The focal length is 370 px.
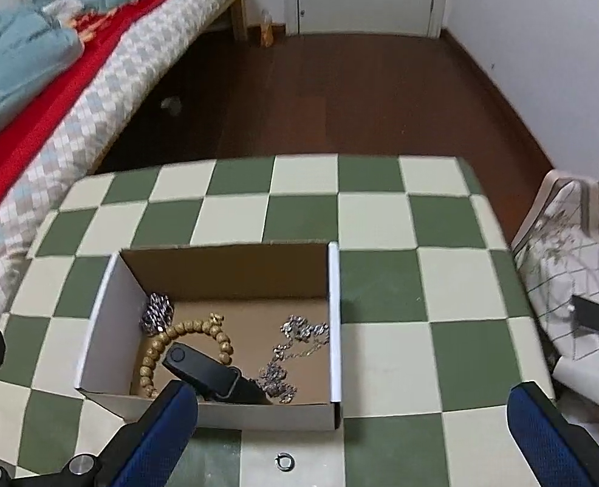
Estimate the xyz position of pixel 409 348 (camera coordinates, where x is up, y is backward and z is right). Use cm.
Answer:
(-8.2, -27.8, 8.6)

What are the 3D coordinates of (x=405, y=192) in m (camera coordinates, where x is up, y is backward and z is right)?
(0.057, -0.394, 0.114)

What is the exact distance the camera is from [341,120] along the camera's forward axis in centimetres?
129.1

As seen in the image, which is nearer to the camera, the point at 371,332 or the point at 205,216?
the point at 371,332

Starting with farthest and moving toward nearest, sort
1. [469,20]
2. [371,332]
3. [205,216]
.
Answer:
[469,20]
[205,216]
[371,332]

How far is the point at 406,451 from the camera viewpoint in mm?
225

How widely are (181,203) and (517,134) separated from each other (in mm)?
1268

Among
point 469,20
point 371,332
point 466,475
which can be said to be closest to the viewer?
point 466,475

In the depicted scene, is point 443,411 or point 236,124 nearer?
point 443,411

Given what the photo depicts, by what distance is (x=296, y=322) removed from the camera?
0.30 metres

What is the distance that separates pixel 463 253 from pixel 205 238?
0.25 meters

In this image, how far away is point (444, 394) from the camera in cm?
25.0

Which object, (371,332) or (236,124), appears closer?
(371,332)

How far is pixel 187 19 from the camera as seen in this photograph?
101.9 centimetres

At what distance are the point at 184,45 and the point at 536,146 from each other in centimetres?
117.7

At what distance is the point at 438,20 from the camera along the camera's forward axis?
184.0cm

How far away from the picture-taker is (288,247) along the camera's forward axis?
268mm

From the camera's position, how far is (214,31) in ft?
6.48

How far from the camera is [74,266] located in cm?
36.3

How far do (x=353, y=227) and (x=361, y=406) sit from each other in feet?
0.58

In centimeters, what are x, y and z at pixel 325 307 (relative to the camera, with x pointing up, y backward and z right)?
(-5.3, -30.8, 2.1)

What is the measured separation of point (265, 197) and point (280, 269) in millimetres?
134

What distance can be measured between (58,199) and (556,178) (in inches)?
33.04
